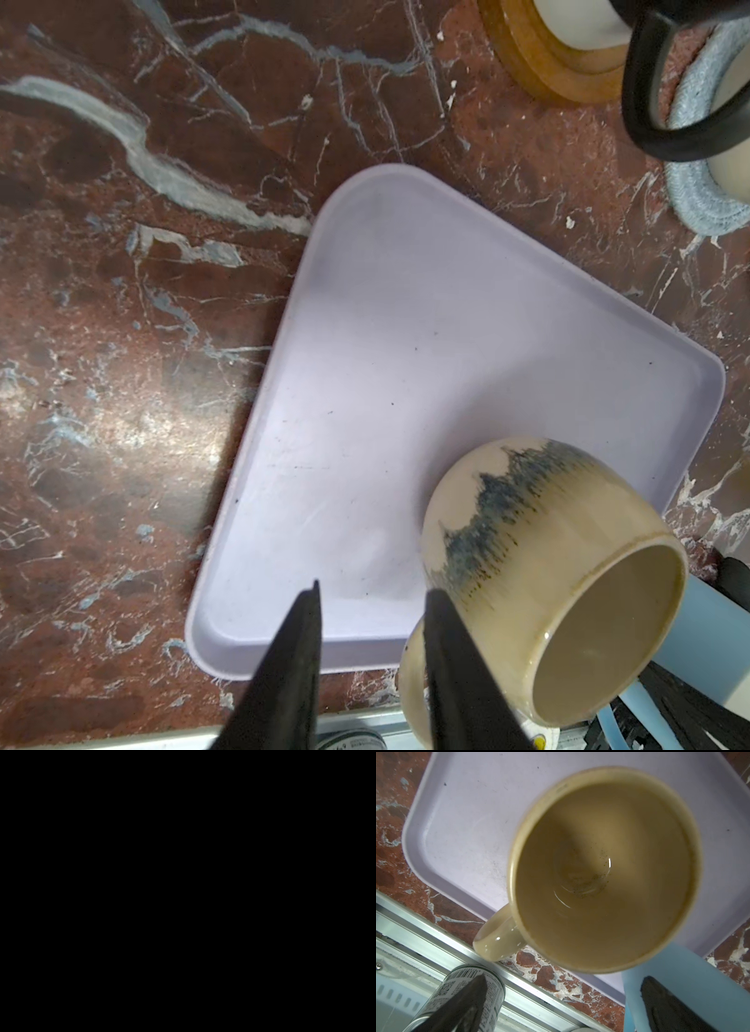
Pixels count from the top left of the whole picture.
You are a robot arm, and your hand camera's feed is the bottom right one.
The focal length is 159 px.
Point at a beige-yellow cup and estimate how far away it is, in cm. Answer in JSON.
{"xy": [606, 868], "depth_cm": 13.1}
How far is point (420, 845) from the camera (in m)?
0.144
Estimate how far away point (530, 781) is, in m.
0.134
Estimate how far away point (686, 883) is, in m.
0.074
